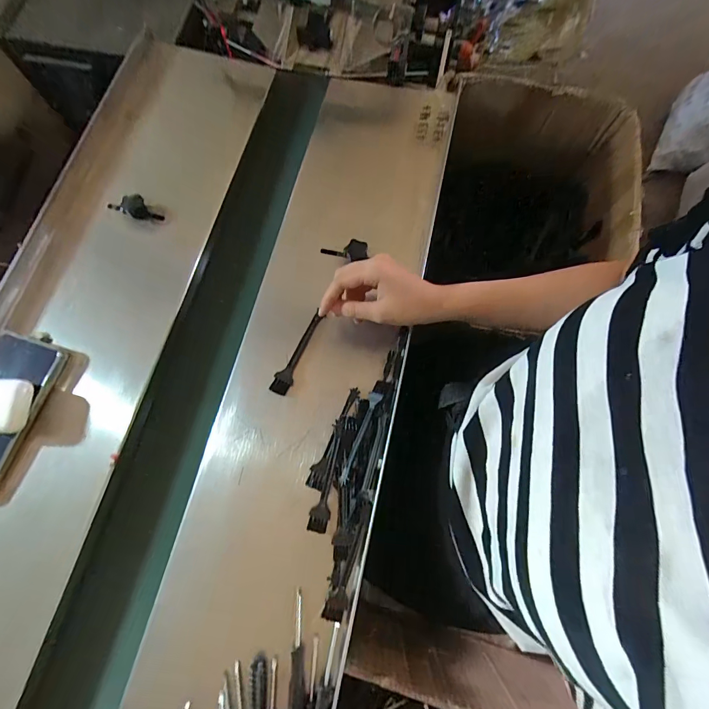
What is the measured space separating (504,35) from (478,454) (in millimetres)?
2089

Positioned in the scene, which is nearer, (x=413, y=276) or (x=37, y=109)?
(x=413, y=276)

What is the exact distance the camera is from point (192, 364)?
0.700 metres

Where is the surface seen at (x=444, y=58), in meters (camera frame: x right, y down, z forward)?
(0.209, -0.691, 0.895)

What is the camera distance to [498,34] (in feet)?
5.570

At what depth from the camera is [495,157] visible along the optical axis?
25.25 inches

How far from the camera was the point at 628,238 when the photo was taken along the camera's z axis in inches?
21.81

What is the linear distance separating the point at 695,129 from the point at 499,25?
92.0 cm

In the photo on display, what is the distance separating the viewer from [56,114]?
723mm

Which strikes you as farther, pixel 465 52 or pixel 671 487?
pixel 465 52

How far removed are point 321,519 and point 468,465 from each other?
0.149m

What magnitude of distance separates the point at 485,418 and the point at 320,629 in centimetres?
24.3

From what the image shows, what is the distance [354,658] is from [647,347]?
36.7cm

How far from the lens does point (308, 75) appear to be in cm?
58.2

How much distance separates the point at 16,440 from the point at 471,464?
45.0 cm

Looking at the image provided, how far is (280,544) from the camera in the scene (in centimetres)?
39.6

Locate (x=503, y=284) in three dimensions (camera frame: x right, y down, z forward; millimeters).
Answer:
(154, -73, 397)

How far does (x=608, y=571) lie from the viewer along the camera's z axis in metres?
0.195

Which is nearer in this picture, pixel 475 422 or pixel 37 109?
pixel 475 422

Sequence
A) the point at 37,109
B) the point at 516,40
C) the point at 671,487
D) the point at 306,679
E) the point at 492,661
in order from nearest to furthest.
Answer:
the point at 671,487
the point at 306,679
the point at 492,661
the point at 37,109
the point at 516,40

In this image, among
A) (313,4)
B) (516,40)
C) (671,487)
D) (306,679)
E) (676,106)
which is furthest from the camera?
(516,40)

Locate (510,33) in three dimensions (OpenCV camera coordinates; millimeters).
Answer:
(691, -1422, 1694)

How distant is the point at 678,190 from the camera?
4.753 ft
